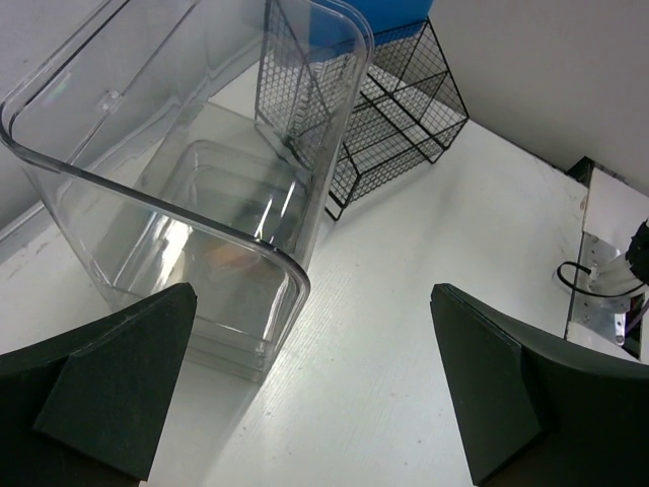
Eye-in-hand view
Q: Judge whether point (x=71, y=106) lies more than 500 millimeters away from the camera. Yes or no?
A: no
Q: Judge whether point (x=320, y=191) lies more than 200 millimeters away from the camera. Yes or no?
A: yes
Q: Judge whether point (x=385, y=26) lies more than 400 millimeters away from the camera. Yes or no?
A: yes
